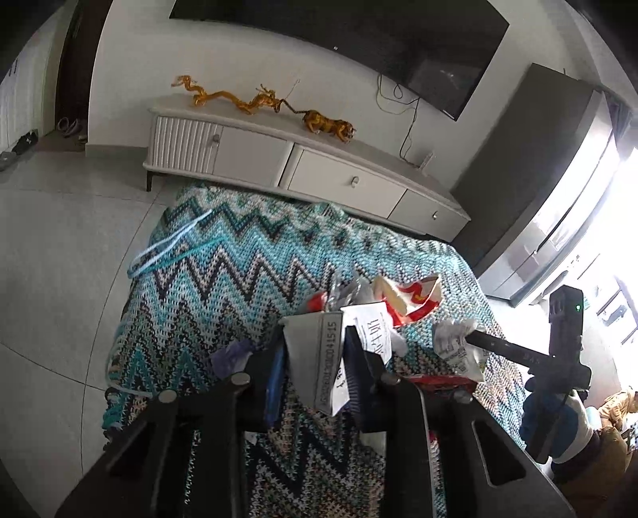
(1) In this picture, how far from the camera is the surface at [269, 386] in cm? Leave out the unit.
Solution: 7.5
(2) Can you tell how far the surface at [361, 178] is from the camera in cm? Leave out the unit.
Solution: 107.6
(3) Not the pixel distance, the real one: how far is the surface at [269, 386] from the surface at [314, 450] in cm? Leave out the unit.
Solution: 13.2
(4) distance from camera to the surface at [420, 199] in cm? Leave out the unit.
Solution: 120.2
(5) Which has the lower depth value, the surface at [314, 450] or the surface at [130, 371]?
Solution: surface at [130, 371]
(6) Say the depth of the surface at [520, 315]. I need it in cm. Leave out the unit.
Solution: 171.0
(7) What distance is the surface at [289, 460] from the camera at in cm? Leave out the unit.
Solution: 14.3
